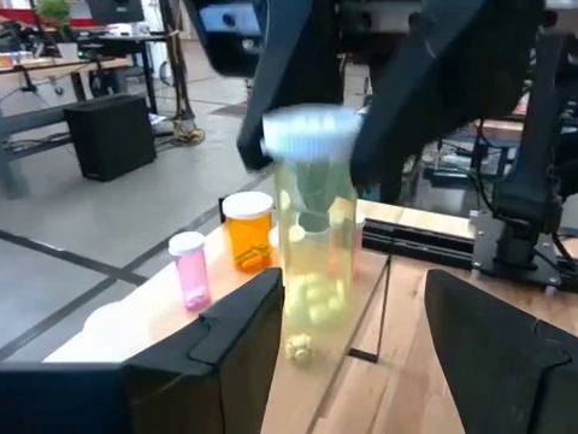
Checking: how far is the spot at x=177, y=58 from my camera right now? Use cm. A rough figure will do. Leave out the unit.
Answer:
411
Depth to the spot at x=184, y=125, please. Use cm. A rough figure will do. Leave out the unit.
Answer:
412
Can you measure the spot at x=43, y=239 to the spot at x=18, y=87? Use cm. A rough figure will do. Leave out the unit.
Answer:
120
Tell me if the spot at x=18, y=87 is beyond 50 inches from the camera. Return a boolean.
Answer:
True
